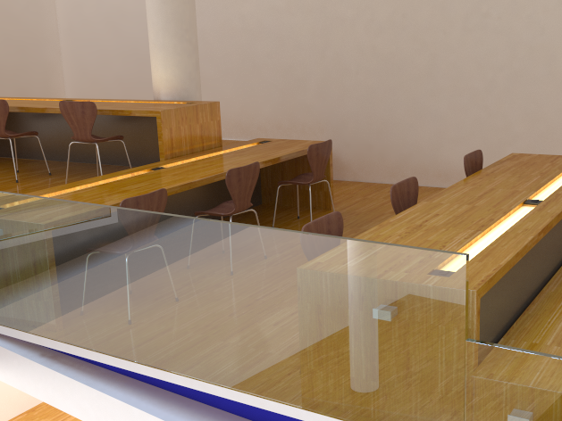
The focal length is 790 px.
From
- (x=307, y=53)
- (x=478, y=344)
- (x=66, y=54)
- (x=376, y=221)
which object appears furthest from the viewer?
(x=66, y=54)

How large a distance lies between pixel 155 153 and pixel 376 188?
7.13 feet

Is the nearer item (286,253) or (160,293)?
(286,253)

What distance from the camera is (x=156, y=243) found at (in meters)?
3.63

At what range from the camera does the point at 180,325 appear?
3.65 meters

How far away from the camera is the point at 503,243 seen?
345 centimetres

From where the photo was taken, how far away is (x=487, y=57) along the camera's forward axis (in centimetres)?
723

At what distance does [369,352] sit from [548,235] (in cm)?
133

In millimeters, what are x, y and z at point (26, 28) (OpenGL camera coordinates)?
(-2972, 2137, -9557)

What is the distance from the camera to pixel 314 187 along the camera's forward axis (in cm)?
699

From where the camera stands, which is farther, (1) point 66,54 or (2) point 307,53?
(1) point 66,54

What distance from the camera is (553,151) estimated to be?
23.3ft

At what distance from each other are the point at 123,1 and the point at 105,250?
6.16 metres

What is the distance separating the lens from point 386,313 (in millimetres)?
2969

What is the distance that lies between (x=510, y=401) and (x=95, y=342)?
7.15 feet

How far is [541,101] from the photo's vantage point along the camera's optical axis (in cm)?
705

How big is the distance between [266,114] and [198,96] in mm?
1559

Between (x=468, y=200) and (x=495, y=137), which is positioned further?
(x=495, y=137)

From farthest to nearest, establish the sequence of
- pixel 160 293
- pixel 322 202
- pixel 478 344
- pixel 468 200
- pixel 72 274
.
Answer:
1. pixel 322 202
2. pixel 468 200
3. pixel 72 274
4. pixel 160 293
5. pixel 478 344

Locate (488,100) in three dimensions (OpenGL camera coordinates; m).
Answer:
(1.94, 1.03, -7.32)

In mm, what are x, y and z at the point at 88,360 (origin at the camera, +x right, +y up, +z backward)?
(-1035, -811, -4320)

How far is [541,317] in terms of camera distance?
3410 millimetres

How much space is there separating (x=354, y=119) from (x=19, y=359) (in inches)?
182
